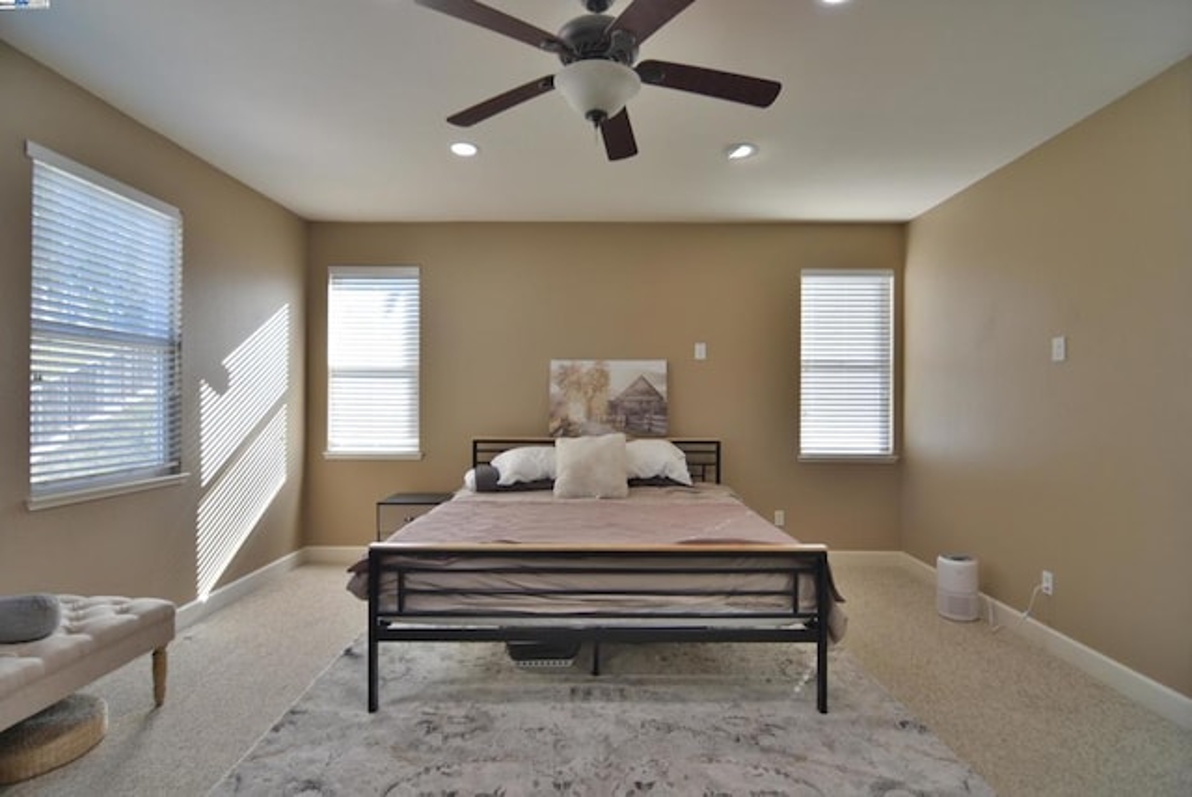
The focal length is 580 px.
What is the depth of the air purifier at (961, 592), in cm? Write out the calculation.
Opposite edges: (958, 555), (958, 622)
True span ≈ 38.2 cm
Span in pixels = 622 − 555 = 67 px
Distance = focal length × true span / span in pixels = 580 × 38.2 / 67 = 330.7 cm
